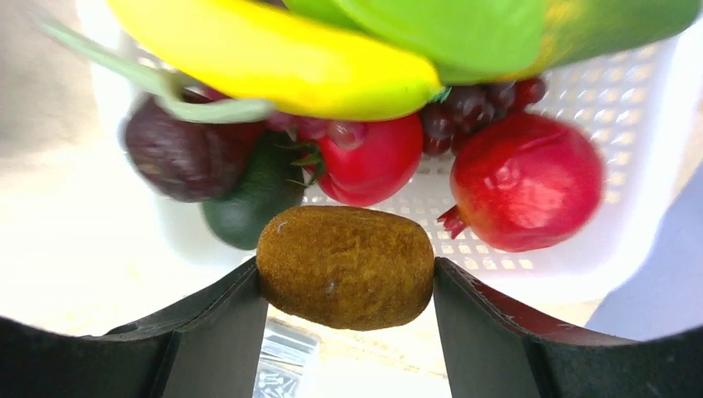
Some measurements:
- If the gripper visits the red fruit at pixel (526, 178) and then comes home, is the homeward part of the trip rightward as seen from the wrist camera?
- No.
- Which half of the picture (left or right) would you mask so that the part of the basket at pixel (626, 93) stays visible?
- Left.
